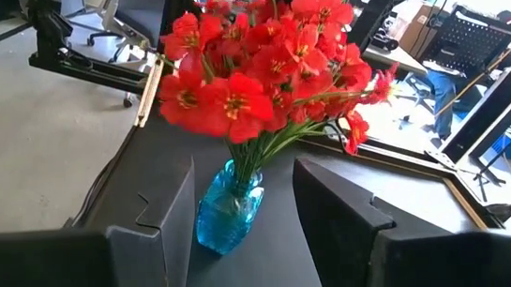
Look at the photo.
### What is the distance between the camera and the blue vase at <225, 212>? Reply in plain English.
Somewhere near 350 mm.

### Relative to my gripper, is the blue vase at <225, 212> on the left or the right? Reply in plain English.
The blue vase at <225, 212>? left.

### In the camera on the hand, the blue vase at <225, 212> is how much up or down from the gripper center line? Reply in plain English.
Shift 168 mm down to line up.

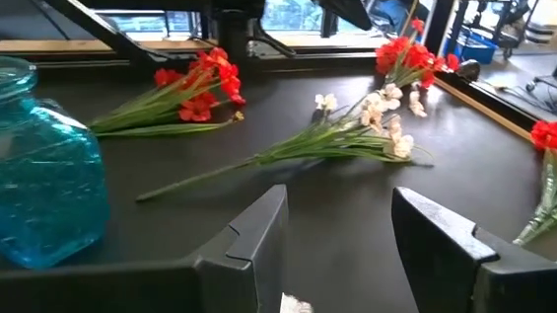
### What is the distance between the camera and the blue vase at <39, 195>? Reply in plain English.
Somewhere near 176 mm.

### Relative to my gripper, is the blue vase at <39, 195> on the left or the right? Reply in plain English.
The blue vase at <39, 195>? left.

